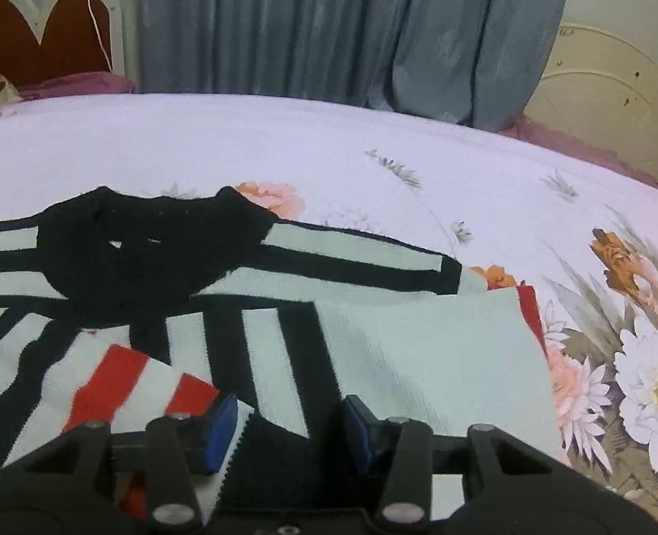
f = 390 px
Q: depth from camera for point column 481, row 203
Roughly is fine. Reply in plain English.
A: About 33 centimeters from the camera.
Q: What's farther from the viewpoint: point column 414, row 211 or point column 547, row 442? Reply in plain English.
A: It's point column 414, row 211.
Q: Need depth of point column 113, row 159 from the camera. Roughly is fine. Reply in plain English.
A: Estimated at 29 centimeters.
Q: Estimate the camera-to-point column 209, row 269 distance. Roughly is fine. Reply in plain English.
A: Maybe 21 centimeters.
